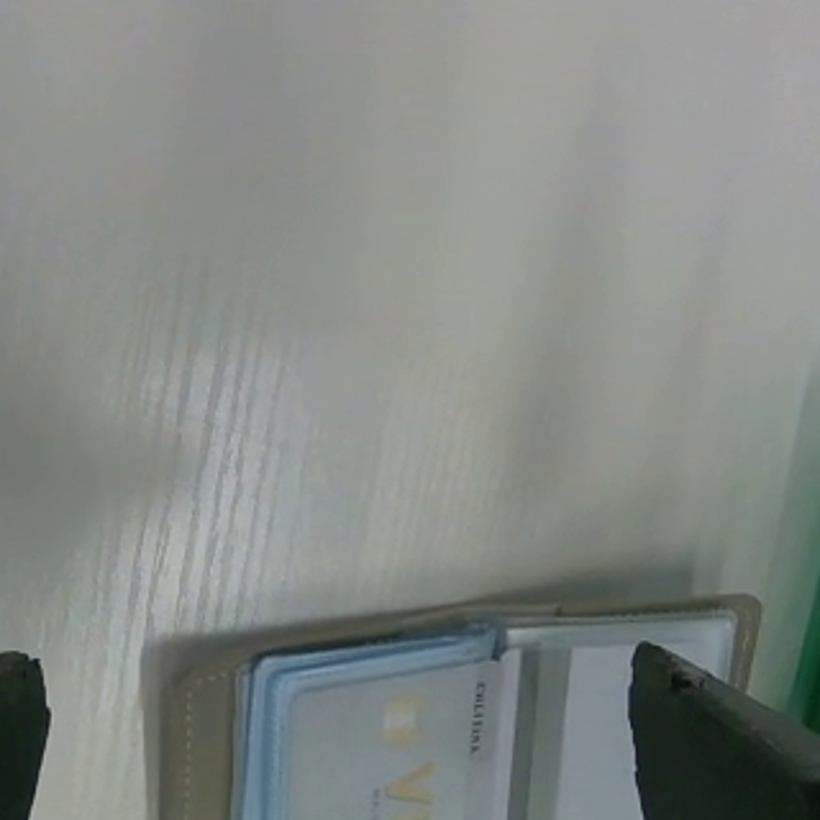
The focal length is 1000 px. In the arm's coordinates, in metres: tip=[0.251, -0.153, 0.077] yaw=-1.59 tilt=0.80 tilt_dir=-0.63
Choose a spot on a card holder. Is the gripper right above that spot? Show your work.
Card holder: pixel (201, 705)
Spot straight below the gripper: (169, 574)
Gap right in the picture ≈ 0.004 m
Gap up in the picture ≈ -0.028 m
Picture right, in the arm's axes = (cos(yaw), sin(yaw)) = (cos(-1.59), sin(-1.59)) = (-0.019, -1.000)
Picture up, in the arm's axes = (-sin(yaw), cos(yaw)) = (1.000, -0.019)
Move = gap right * picture right + gap up * picture up = 0.004 * (-0.019, -1.000) + (-0.028) * (1.000, -0.019) = (-0.028, -0.003) m
Goal = tip + move = (0.251, -0.153) + (-0.028, -0.003) = (0.223, -0.156) m
Distance to move = sqrt((-0.028)^2 + (-0.003)^2) = 0.028 m
Lined up (within 0.02 m)? 0.028 >= 0.02, so no
